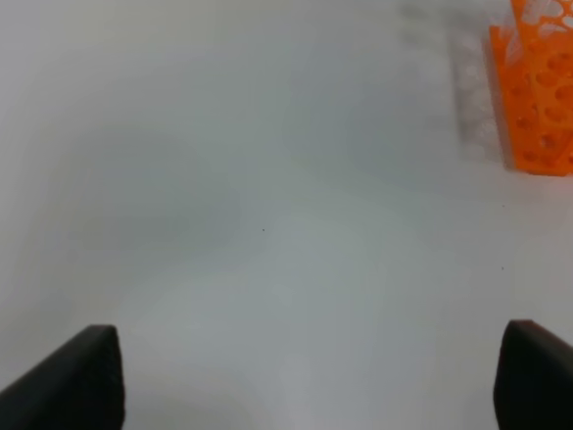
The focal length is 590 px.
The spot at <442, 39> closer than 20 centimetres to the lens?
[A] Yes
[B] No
[B] No
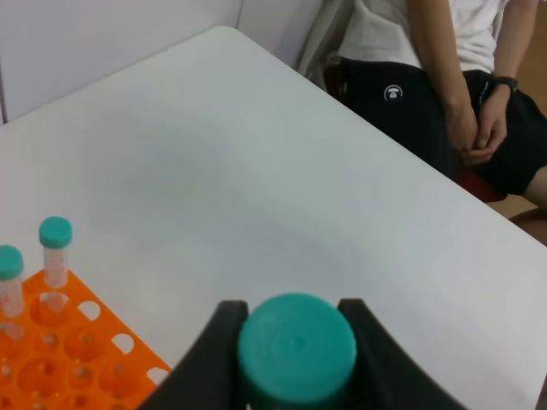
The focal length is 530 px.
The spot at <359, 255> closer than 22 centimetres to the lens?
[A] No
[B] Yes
[A] No
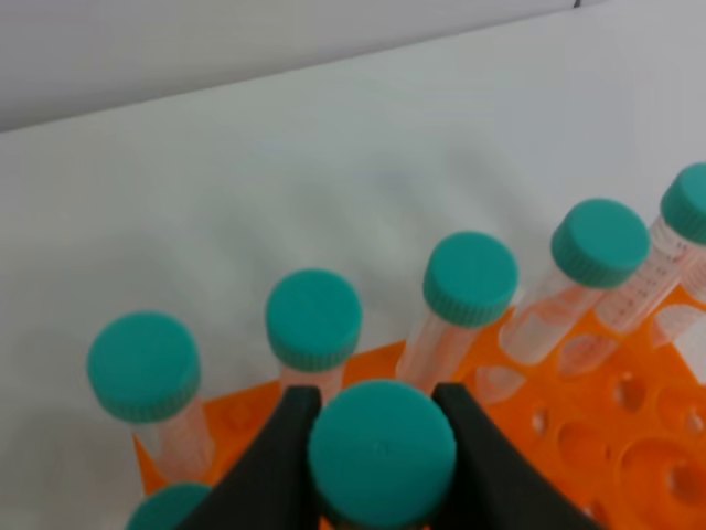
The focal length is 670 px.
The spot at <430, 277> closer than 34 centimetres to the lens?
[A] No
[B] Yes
[B] Yes
